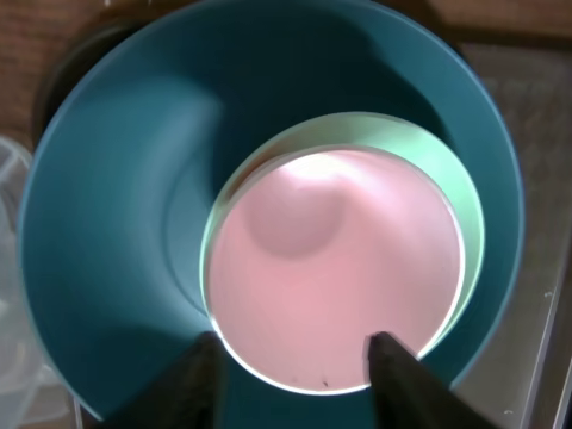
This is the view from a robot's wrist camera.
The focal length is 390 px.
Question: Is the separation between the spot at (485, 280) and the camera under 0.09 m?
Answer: nope

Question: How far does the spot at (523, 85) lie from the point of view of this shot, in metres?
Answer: 0.204 m

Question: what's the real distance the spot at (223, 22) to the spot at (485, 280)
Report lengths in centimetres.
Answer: 16.1 cm

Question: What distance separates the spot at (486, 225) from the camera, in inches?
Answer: 7.0 in

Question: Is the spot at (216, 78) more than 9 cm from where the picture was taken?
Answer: yep

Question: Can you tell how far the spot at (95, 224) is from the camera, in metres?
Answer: 0.163 m

